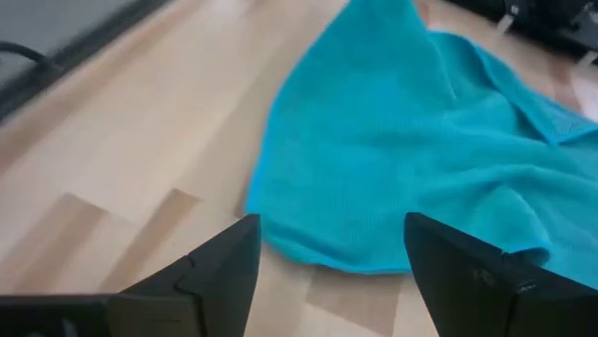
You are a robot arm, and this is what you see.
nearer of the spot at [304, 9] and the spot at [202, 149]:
The spot at [202, 149]
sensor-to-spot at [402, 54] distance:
26.9cm
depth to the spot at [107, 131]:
18.1cm
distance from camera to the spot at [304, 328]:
14.6cm
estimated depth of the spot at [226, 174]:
18.3cm
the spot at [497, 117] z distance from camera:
27.4cm
